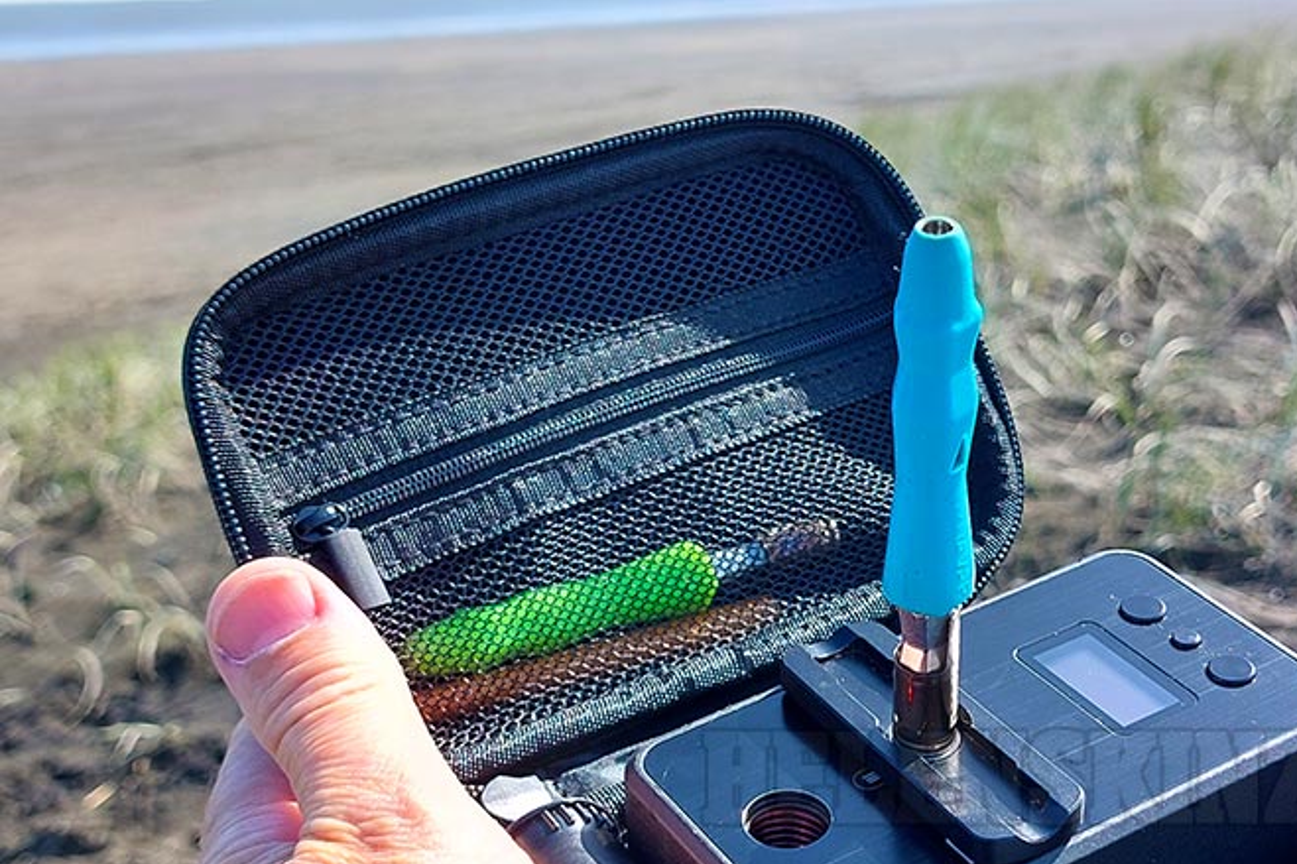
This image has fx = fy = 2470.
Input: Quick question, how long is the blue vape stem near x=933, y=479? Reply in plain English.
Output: I'd put the blue vape stem near x=933, y=479 at 8.3 centimeters.
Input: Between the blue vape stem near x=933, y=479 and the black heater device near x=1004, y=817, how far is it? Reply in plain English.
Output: Somewhere around 6.1 centimeters.
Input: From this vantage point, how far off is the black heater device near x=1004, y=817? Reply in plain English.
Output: Looks like 40.9 centimeters.
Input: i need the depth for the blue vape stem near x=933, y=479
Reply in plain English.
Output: It's about 38.7 centimeters away.
